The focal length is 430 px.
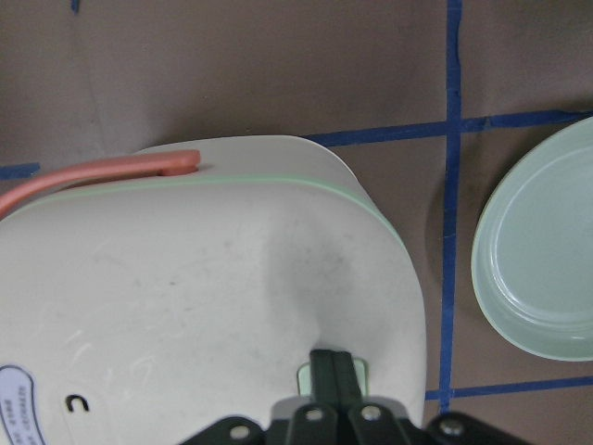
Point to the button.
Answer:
(306, 375)

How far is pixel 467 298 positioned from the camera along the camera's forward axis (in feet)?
1.17

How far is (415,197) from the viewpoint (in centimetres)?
32.4

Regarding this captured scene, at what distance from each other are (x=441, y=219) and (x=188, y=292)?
0.24 metres

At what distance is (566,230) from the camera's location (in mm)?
329

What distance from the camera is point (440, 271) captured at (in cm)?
34.6

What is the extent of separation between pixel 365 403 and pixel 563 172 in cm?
27.4

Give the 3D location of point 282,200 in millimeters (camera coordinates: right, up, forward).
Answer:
(-7, 7, 148)

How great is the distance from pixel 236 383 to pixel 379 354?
2.09 inches

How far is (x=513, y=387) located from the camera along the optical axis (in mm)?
387

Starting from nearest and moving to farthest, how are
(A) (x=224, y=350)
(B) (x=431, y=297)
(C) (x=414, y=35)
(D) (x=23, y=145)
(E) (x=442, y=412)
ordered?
(A) (x=224, y=350) → (C) (x=414, y=35) → (D) (x=23, y=145) → (B) (x=431, y=297) → (E) (x=442, y=412)

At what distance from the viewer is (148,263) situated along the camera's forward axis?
0.473 feet

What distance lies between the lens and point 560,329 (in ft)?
1.16

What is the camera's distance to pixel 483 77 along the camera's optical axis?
295mm

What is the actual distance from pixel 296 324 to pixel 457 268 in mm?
233

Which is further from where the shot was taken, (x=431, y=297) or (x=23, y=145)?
(x=431, y=297)

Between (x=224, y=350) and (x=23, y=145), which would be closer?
(x=224, y=350)

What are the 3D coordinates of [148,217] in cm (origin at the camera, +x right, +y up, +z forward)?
(-5.3, 0.1, 14.7)
